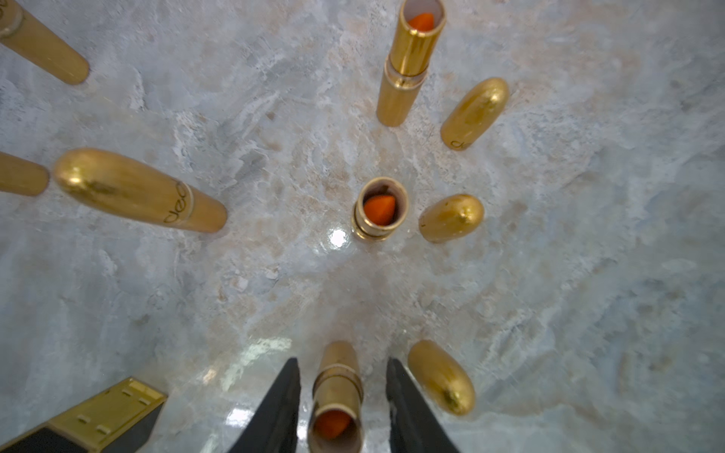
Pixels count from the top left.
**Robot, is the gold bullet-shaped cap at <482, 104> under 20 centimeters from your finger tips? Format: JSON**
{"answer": true}

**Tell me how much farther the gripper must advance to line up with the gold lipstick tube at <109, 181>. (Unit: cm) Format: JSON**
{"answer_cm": 0.7}

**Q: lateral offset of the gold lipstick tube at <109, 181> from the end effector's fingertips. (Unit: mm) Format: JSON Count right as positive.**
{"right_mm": -68}

